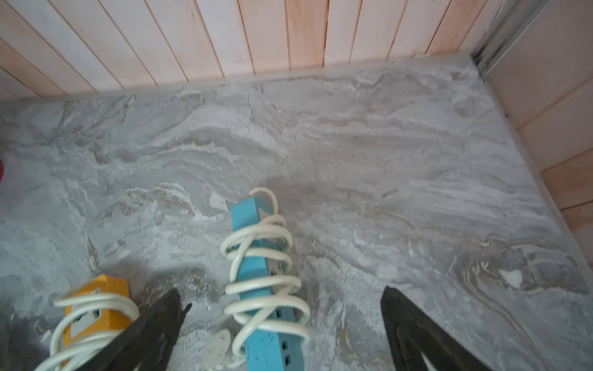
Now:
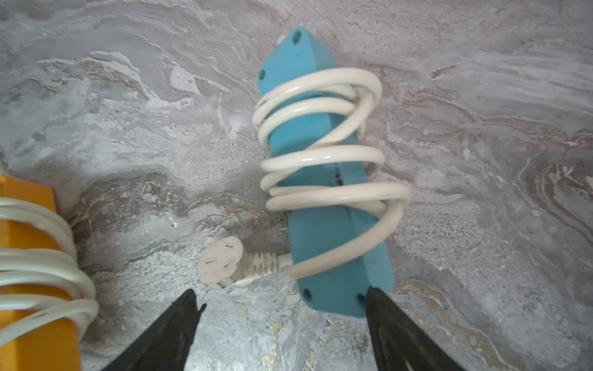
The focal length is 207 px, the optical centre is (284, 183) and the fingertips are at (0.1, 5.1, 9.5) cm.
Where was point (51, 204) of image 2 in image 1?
[127, 293]
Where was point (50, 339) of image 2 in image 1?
out of view
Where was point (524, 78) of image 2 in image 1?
[445, 197]
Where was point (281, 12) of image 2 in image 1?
[281, 155]
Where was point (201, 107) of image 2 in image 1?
[229, 220]
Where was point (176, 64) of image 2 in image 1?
[214, 190]
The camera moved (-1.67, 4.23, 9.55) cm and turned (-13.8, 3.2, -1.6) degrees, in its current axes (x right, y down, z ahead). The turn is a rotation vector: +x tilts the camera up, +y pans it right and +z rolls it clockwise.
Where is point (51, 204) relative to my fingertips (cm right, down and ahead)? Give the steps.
In image 1: (127, 293)
Lens distortion: small
Corrected for the turn = (127, 293) rotated by (13.8, -3.2, 1.6) degrees = (121, 234)
Parallax in x = 121 - 51 = 70 px
Pixels from centre = 121 - 284 = -163 px
Depth = (focal length * move right - pixels from centre * move ahead) / parallax = (207 * (-1.67) - (-163) * 9.55) / 70 = (-345.69 - (-1556.65)) / 70 = 1210.96 / 70 = 17.3 cm
Right of the camera = (x - centre x) * depth / focal length = (51 - 284) * 17.3 / 207 = -19.5 cm
Down from the camera = (y - centre y) * depth / focal length = (204 - 183) * 17.3 / 207 = 1.8 cm
Offset = (right, down, depth) - fingertips = (-19.5, 1.8, 17.3) - (0.1, 5.1, 9.5) = (-19.6, -3.3, 7.8) cm
Would the fingertips close on that exact spot? no
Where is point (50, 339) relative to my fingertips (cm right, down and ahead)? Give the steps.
In image 1: out of view, so can't triangulate
Estimated depth ≈ 12.2 cm
Right of the camera ≈ -13.8 cm
Down from the camera ≈ 8.6 cm
Offset = (right, down, depth) - fingertips = (-13.8, 8.6, 12.2) - (0.1, 5.1, 9.5) = (-13.9, 3.5, 2.7) cm
Would the fingertips close on that exact spot? no
